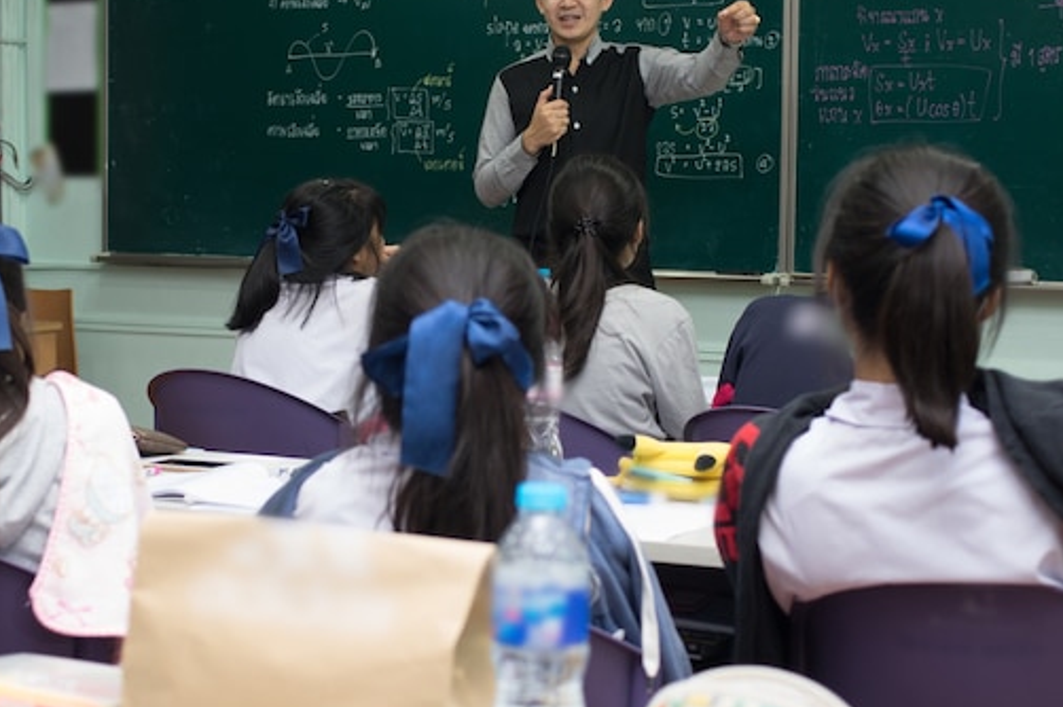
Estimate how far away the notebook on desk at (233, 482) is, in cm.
240.2
